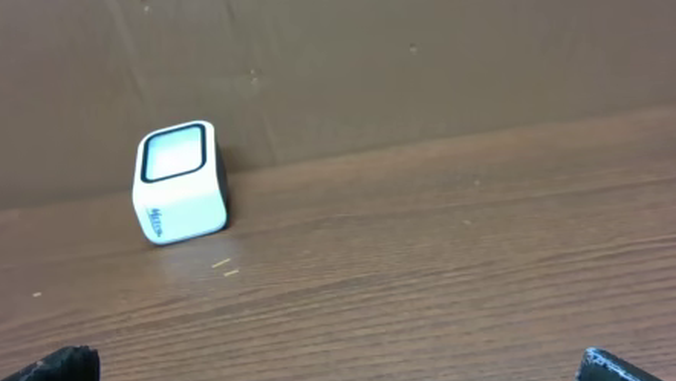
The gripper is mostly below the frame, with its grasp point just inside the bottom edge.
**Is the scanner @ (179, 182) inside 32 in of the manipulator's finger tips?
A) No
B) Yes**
B

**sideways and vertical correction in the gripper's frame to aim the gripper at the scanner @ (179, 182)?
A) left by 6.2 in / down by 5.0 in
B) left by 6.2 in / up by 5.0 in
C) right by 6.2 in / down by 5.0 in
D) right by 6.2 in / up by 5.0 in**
A

